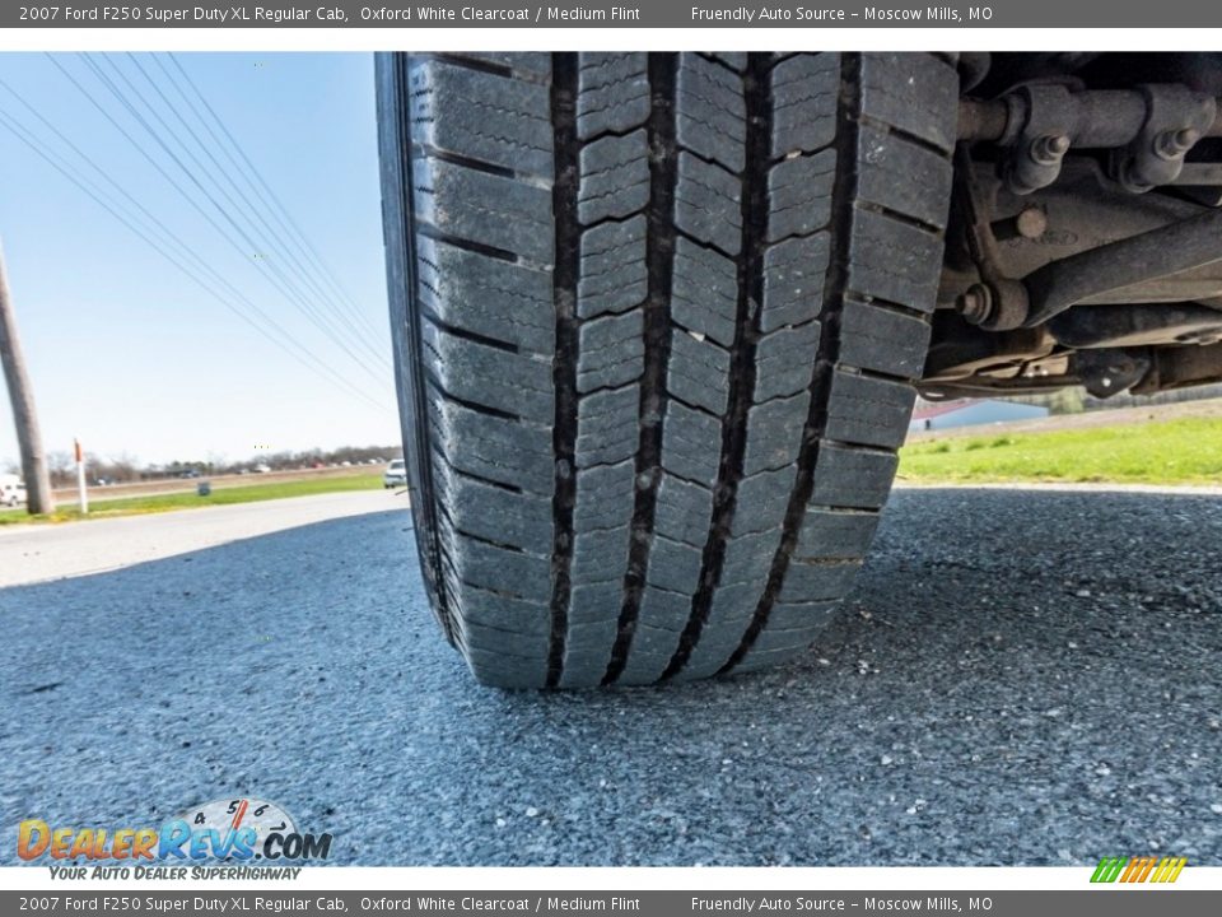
the tire located at (x=653, y=344) width estimate: 257 millimetres
